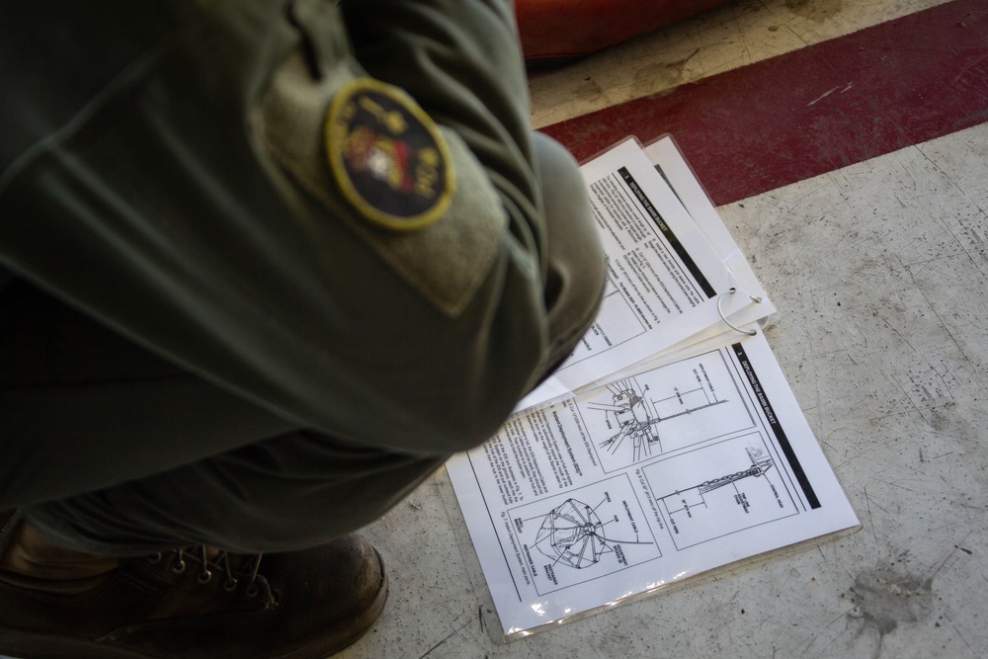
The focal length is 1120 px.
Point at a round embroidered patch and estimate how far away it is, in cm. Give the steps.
Location: (388, 155)
Endpoints: (345, 86), (430, 222)
Span in pixels = √((430 - 345)² + (222 - 86)²) = 160 px
True span ≈ 8.8 cm
Depth = focal length · true span / span in pixels = 1120 · 8.8 / 160 = 61.6 cm
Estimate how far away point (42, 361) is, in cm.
66.5
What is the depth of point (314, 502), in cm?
76.1
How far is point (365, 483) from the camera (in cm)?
77.1
